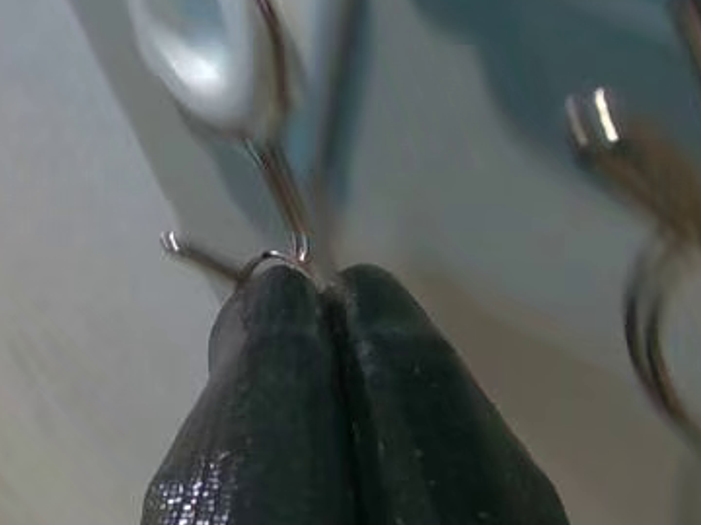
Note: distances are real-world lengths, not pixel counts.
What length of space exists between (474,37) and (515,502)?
0.152 feet

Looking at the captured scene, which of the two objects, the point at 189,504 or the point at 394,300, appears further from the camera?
the point at 394,300

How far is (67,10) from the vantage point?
5.80 inches

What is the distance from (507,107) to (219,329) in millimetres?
38

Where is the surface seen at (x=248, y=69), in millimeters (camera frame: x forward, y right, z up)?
(101, -13, 25)

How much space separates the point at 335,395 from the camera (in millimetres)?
73

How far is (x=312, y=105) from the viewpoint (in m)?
0.103

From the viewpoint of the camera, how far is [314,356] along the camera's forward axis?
0.243 feet

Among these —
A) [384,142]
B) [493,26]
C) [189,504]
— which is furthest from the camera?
[384,142]

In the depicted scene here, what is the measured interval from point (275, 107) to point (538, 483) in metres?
0.058

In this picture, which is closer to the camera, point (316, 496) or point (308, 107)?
point (316, 496)

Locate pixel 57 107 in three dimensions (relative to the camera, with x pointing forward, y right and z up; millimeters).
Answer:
(177, -68, 36)

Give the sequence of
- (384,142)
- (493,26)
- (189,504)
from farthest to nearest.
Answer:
(384,142)
(493,26)
(189,504)

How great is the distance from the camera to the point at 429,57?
0.089 meters

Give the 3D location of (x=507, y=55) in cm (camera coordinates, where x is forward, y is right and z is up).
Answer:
(8.1, 1.5, 2.1)

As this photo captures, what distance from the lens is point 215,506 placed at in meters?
0.059

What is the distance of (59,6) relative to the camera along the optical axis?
149 millimetres

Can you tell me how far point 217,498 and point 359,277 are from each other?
0.115 ft

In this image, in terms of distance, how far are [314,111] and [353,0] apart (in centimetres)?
1.6

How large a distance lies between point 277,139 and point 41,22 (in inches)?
3.29

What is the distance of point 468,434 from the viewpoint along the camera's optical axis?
2.67 inches

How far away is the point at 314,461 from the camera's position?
6.4cm
